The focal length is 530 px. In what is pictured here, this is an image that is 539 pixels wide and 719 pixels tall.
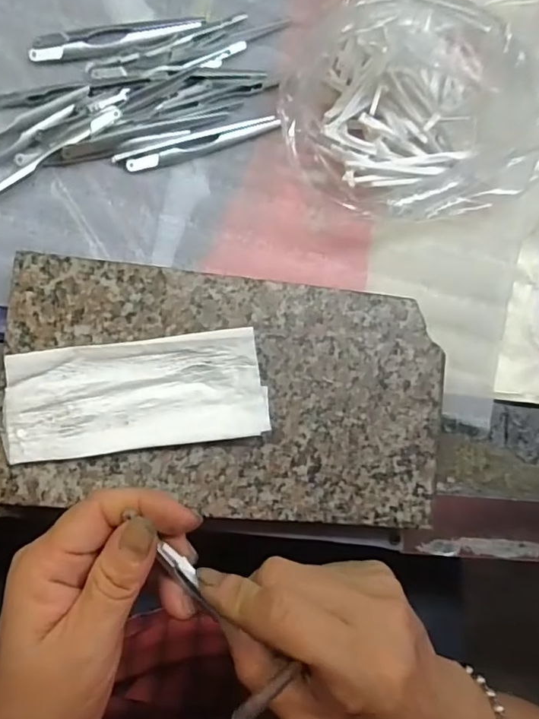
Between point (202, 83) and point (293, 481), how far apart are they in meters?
0.243

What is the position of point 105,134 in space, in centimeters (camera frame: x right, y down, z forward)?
(-9.8, -13.0, 31.1)

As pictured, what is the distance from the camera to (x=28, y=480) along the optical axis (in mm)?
258

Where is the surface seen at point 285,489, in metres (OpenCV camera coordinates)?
(0.007, 0.073, 0.291)

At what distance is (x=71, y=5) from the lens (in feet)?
1.059

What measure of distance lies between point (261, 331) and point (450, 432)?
14.3 centimetres

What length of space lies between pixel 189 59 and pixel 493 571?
4.033 ft

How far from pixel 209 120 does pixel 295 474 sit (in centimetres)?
21.9

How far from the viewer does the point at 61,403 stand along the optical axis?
0.266 metres

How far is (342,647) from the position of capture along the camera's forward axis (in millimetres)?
189

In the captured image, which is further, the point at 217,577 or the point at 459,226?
the point at 459,226

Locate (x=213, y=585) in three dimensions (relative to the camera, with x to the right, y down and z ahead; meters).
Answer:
(-0.024, 0.095, 0.213)

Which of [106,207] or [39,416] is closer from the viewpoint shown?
[39,416]

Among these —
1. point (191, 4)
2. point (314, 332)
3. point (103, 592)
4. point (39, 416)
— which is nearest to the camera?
point (103, 592)

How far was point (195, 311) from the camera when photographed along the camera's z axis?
0.291 meters

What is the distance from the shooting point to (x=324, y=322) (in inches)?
12.17

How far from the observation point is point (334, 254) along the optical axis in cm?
34.4

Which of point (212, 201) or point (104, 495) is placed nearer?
point (104, 495)

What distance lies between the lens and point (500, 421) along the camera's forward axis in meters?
0.362

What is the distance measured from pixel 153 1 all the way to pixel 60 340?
0.731 feet

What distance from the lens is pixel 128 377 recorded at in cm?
27.5

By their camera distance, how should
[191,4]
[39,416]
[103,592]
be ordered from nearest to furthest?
[103,592], [39,416], [191,4]

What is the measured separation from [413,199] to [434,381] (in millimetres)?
103
